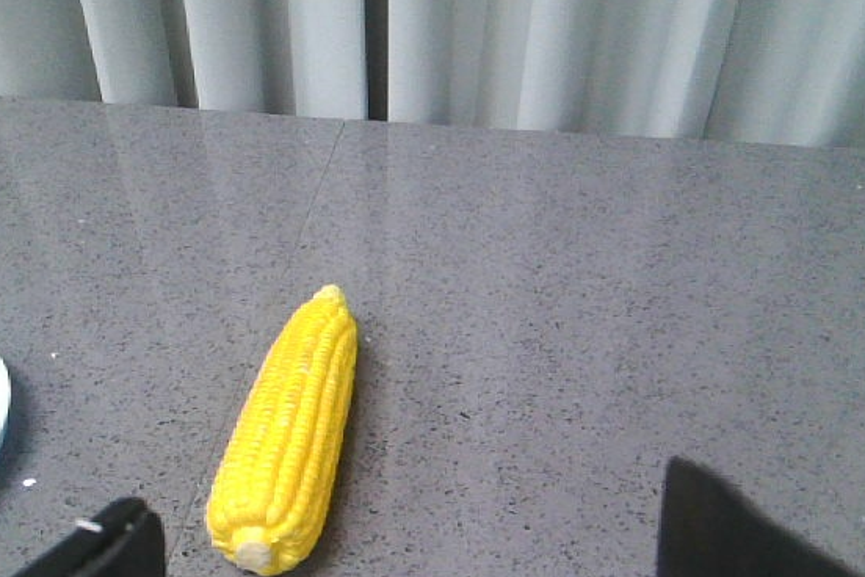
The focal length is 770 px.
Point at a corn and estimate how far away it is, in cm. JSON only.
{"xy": [270, 499], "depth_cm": 30.5}
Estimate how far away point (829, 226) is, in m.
0.56
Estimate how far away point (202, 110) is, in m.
0.70
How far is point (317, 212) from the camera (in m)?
0.57
